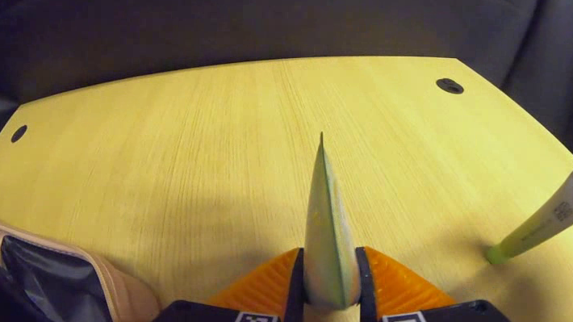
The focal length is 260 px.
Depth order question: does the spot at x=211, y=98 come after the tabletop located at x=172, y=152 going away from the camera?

Yes.

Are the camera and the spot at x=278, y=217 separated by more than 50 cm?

No.

